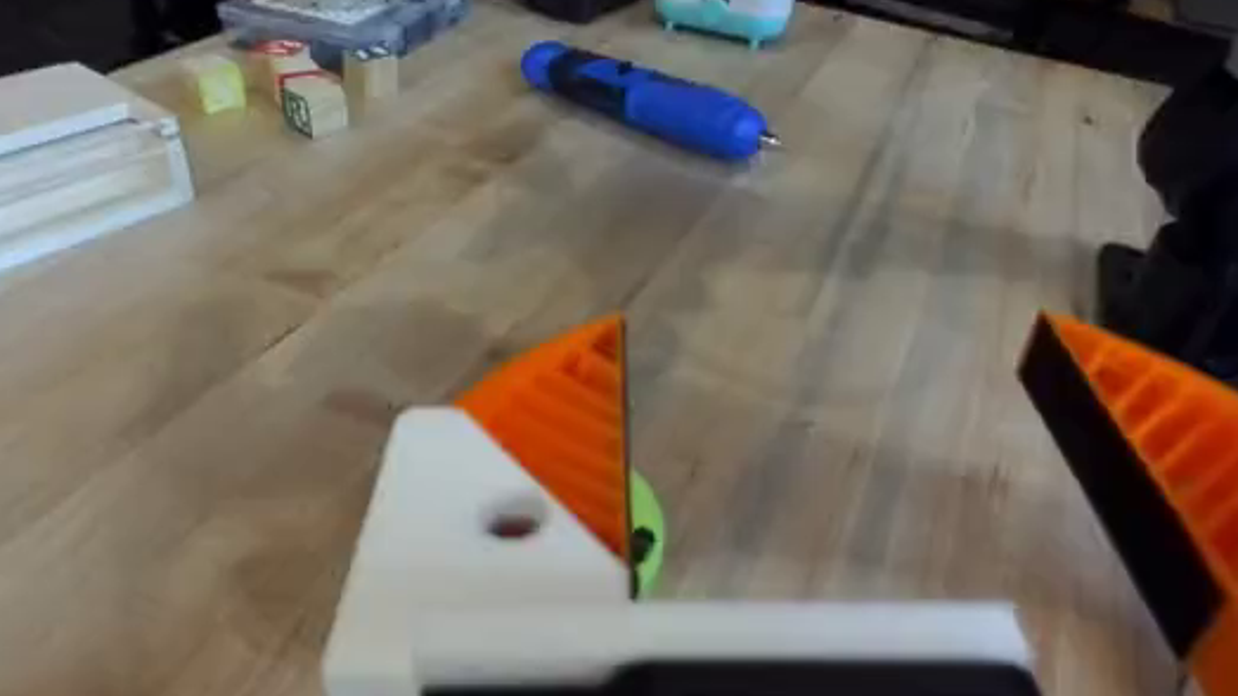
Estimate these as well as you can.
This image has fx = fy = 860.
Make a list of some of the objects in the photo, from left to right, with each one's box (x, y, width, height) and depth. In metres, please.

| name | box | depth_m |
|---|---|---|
| wooden letter block | [182, 54, 64, 60] | 0.595 |
| wooden letter block | [253, 40, 67, 64] | 0.612 |
| wooden letter block | [282, 73, 66, 67] | 0.577 |
| wooden letter block | [343, 47, 55, 57] | 0.634 |
| blue electric screwdriver | [521, 40, 258, 121] | 0.602 |
| green round object | [630, 471, 35, 126] | 0.330 |

